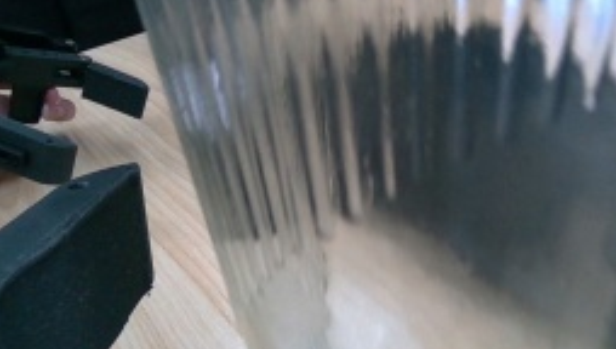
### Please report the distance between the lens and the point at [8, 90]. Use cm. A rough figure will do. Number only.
34

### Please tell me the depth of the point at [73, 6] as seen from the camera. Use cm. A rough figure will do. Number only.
119

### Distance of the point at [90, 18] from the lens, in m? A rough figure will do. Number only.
1.22

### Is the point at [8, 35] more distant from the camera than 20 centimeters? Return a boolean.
true

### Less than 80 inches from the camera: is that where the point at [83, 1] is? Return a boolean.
true

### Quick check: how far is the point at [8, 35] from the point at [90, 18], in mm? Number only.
984

